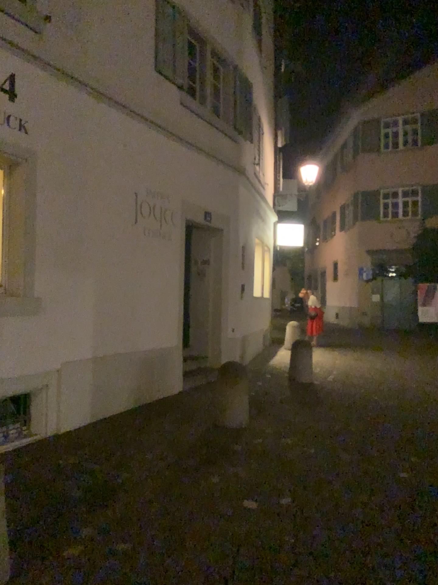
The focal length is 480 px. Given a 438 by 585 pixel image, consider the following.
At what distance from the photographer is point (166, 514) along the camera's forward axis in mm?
3172

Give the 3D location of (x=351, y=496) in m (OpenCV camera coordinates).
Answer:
(0.99, 1.56, 3.61)

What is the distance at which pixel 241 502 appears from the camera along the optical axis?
3381 millimetres

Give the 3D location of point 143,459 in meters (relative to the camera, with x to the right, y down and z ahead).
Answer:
(-0.64, 1.48, 4.14)

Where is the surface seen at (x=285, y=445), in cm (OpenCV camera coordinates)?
(64, 152, 461)

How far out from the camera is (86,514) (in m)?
3.16

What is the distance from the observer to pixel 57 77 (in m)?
4.63

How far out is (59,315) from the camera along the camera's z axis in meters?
4.72

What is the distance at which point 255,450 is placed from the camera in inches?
175

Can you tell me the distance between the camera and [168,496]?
11.3ft

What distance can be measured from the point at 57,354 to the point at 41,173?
5.67ft

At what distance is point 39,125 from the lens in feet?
14.7

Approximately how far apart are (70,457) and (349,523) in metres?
2.34

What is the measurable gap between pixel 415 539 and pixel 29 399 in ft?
11.1

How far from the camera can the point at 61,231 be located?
475 centimetres
